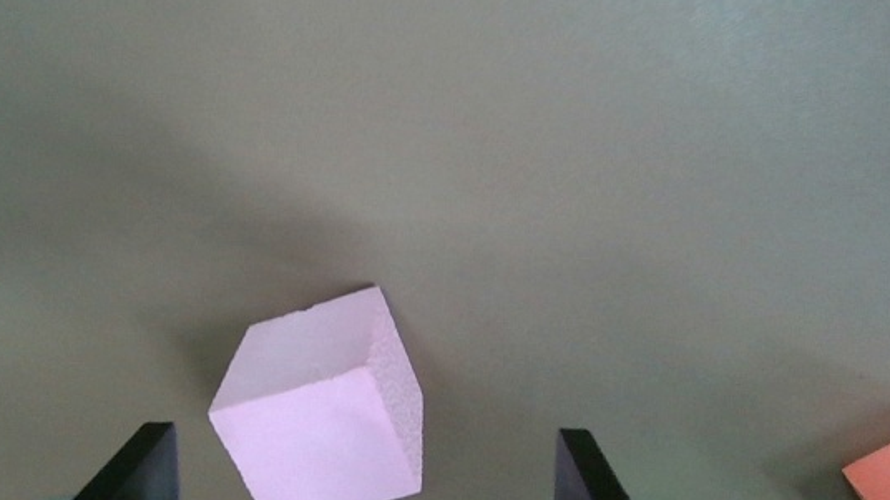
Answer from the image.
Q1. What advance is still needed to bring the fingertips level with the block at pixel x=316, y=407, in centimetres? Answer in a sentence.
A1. Projected onto the approach axis, the distance from the fingertips to the block at pixel x=316, y=407 comes to 6.0 centimetres.

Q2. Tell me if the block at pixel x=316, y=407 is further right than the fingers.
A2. no

